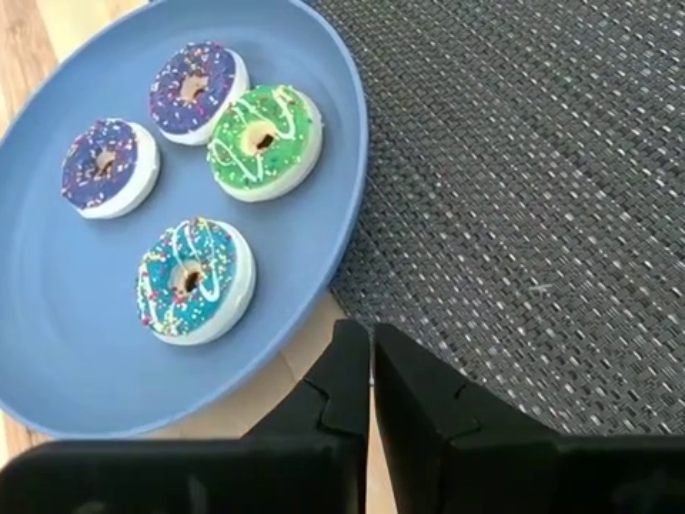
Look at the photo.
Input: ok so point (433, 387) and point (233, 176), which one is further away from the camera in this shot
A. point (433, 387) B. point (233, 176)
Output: B
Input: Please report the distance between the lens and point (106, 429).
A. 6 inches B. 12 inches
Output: A
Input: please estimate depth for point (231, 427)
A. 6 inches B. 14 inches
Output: A
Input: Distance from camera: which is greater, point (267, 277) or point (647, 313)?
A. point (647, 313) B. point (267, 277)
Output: B
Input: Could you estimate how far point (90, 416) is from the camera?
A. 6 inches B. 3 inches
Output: A
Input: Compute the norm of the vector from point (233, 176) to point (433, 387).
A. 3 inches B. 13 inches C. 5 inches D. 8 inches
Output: C
